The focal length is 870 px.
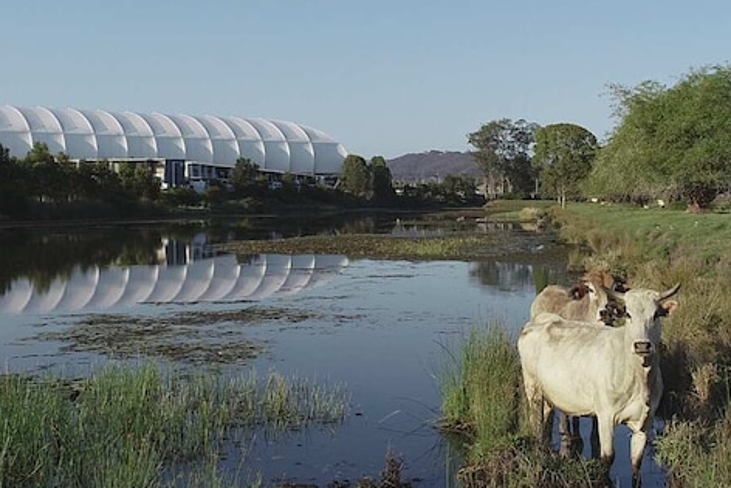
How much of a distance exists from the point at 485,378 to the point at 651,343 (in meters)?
3.95

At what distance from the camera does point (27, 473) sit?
356 inches

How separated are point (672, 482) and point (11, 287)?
916 inches

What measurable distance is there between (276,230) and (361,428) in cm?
5180

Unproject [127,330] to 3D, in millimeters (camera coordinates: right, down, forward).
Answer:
(-5093, 1875, 19396)

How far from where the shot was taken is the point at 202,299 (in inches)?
993

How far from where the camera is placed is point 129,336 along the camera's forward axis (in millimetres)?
18509

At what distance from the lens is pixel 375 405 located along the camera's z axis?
1252 cm

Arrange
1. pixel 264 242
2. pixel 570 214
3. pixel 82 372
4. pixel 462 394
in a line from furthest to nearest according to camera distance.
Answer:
pixel 570 214
pixel 264 242
pixel 82 372
pixel 462 394

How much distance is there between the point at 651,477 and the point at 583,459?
2.31 feet

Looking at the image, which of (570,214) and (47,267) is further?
(570,214)

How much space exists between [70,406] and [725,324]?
9500mm

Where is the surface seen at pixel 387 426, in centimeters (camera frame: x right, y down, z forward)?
(30, 237, 1132)

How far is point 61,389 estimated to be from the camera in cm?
1245

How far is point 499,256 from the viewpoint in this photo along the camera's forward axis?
38244 mm

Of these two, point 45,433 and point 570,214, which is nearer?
point 45,433

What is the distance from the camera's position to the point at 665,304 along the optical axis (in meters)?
7.54

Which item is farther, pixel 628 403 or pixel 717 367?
pixel 717 367

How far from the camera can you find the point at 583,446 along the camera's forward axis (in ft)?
33.5

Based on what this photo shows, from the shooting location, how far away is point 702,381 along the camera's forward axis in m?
10.4

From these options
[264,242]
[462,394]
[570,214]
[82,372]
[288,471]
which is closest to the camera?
[288,471]

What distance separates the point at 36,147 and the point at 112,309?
5248cm

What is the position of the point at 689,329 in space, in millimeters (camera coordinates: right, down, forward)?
(5036, 1326, 13155)
